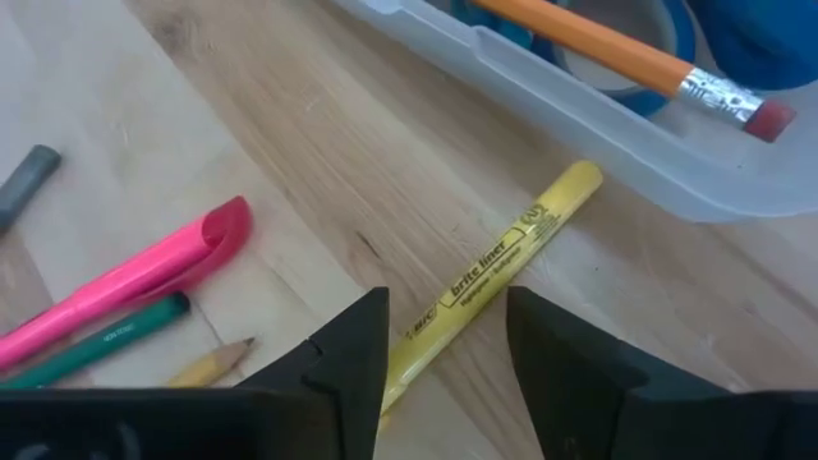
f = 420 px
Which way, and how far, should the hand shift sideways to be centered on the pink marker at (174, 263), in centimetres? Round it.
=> The left/right displacement of the pink marker at (174, 263) relative to the tool tip is 8 cm to the left.
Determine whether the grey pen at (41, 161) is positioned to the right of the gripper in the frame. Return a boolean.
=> false
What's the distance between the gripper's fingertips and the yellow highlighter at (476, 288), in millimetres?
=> The yellow highlighter at (476, 288) lies roughly 8 mm from the fingertips.
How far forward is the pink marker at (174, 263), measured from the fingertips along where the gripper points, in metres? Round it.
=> Ignoring sideways offset, the pink marker at (174, 263) is ahead of the fingertips along the approach axis by 0.02 m.
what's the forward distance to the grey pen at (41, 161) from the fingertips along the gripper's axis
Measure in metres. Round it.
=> Ignoring sideways offset, the grey pen at (41, 161) is ahead of the fingertips along the approach axis by 0.06 m.
